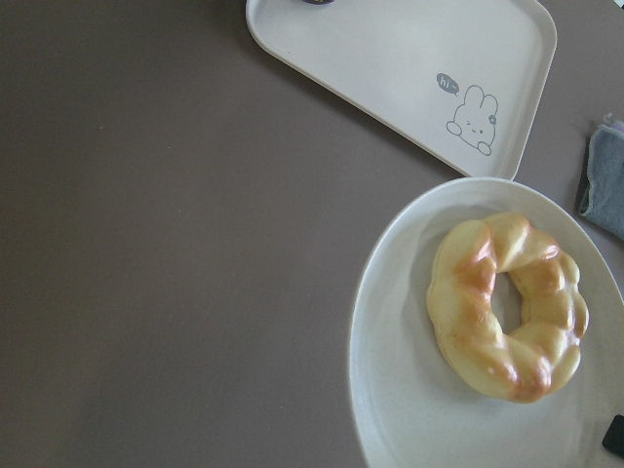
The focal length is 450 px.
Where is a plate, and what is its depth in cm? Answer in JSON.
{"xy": [419, 416], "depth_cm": 16.4}
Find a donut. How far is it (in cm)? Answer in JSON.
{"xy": [521, 366], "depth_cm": 17.0}
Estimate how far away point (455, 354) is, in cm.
16.6
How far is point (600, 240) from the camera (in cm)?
52.0
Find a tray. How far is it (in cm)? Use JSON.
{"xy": [449, 72], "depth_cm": 45.1}
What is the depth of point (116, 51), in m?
0.335
